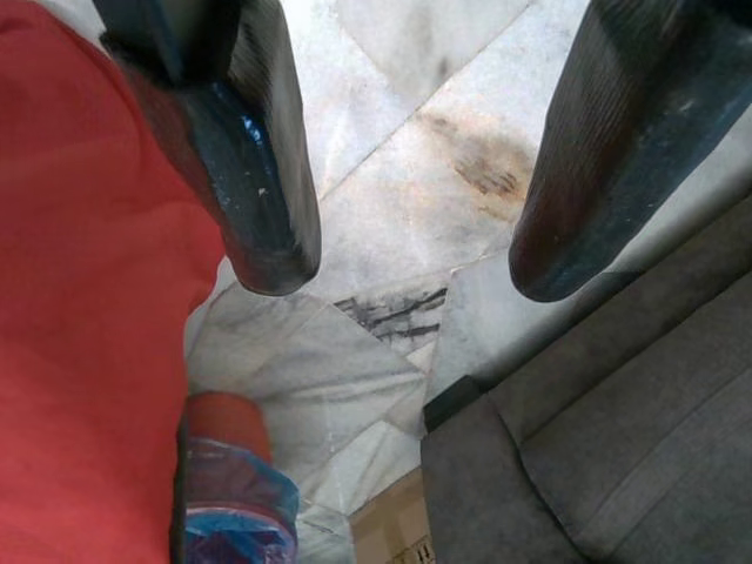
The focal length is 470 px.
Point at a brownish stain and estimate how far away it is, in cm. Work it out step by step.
Location: (495, 165)
Endpoints: (458, 173), (509, 140)
Size in pixels = √((509 − 458)² + (173 − 140)²) = 61 px
Real size ≈ 9.2 cm
Depth = focal length × real size / size in pixels = 470 × 9.2 / 61 = 70.9 cm
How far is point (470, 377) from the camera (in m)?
0.955
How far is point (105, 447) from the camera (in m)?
0.288
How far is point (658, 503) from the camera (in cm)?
58.5
